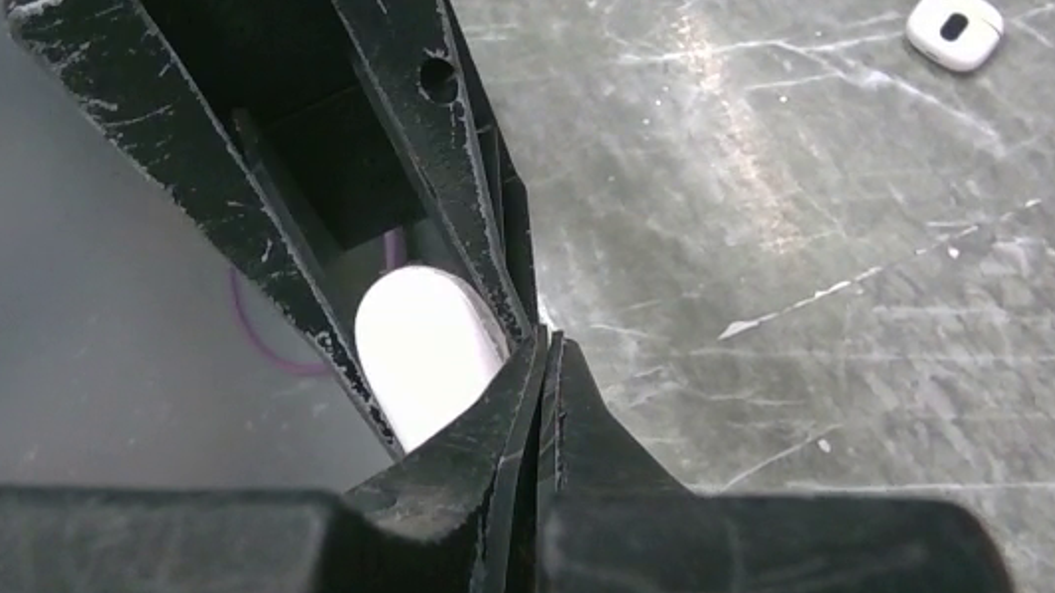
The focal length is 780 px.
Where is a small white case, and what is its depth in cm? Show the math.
Position in the image: (954, 24)
Edge pixels: (918, 3), (992, 52)
Apparent span = √((992 - 918)² + (52 - 3)²) = 89 px
Actual span ≈ 5.4 cm
Distance from the camera = focal length × actual span / apparent span = 780 × 5.4 / 89 = 47.3 cm
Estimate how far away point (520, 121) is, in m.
0.54
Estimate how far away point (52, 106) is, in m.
0.60
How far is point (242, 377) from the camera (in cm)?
53.8
